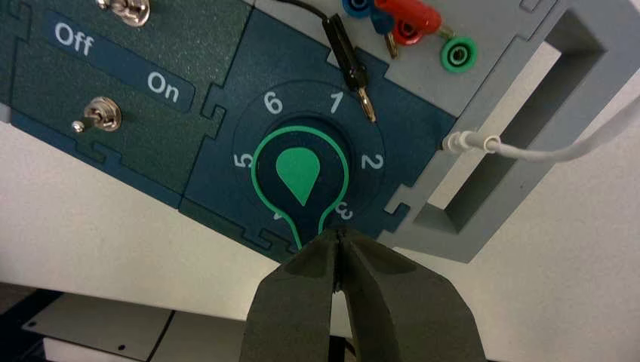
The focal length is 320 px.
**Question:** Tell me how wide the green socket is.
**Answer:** 1.4 cm

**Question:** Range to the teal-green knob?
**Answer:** Approximately 13.5 cm.

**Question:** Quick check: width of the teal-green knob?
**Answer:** About 4.2 cm, judging by the image.

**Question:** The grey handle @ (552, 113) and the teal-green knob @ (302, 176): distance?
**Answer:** Estimated: 10.9 cm.

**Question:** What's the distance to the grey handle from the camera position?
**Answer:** Around 13.4 cm.

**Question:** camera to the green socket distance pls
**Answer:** Somewhere near 13.1 cm.

